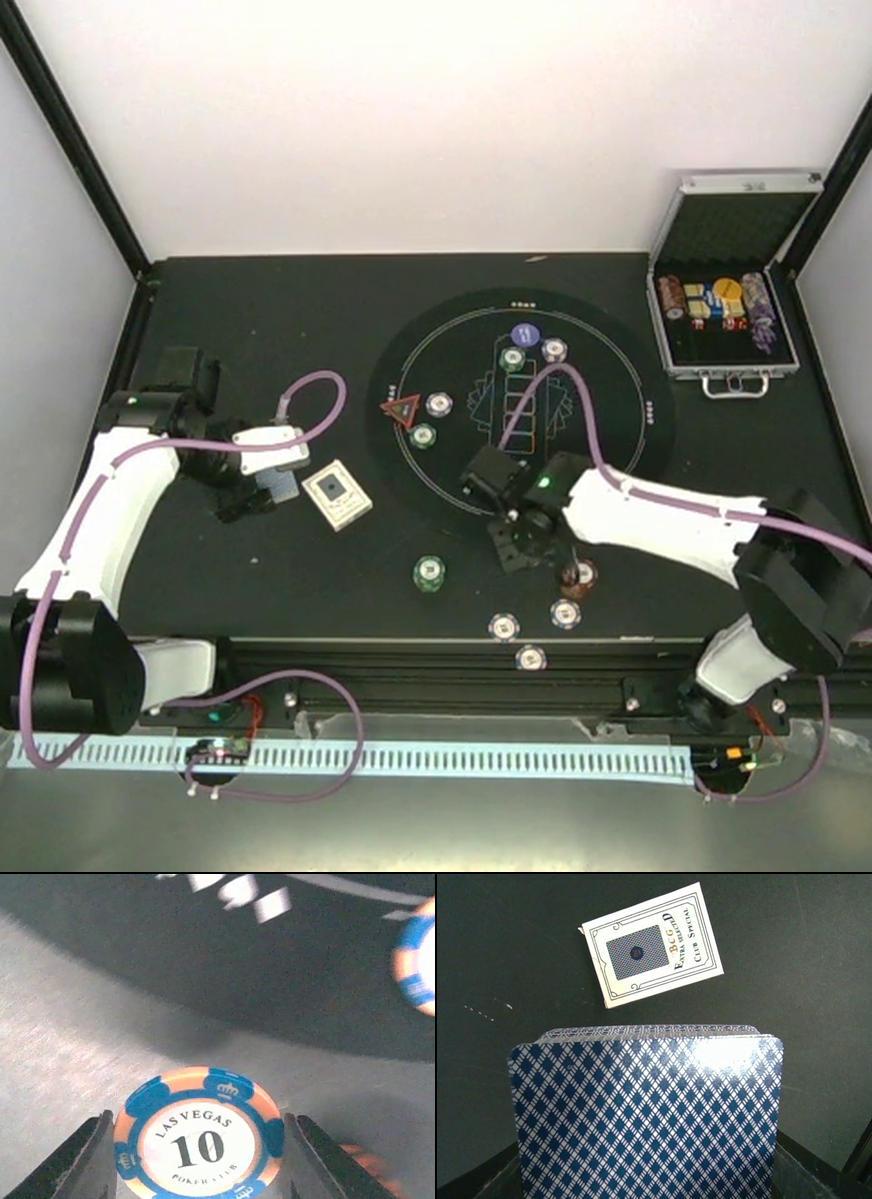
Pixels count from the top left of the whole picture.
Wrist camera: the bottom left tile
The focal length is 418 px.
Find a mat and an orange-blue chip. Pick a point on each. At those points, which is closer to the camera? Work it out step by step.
Mat: at (297, 976), depth ≈ 12.8 cm
Orange-blue chip: at (198, 1142), depth ≈ 8.9 cm
Comparison: 8.9 < 12.8
Closer: orange-blue chip
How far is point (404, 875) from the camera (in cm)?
12.1
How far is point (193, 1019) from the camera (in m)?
0.13
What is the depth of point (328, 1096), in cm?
14.1
